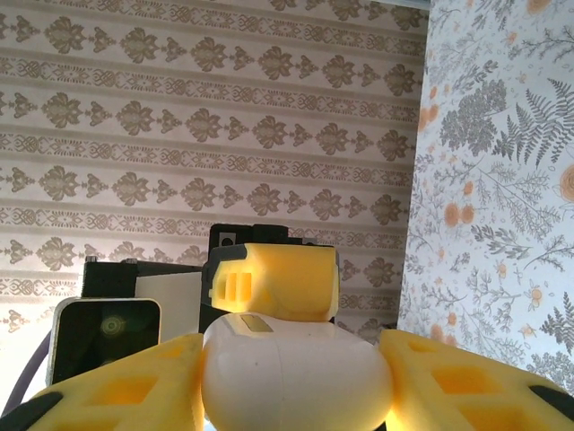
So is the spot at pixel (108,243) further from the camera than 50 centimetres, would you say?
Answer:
Yes.
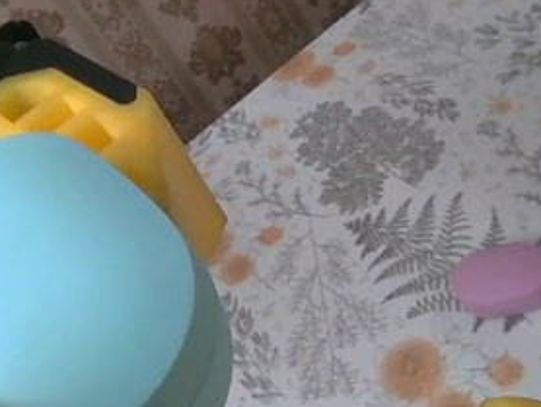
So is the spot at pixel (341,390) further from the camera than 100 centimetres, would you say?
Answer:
No.
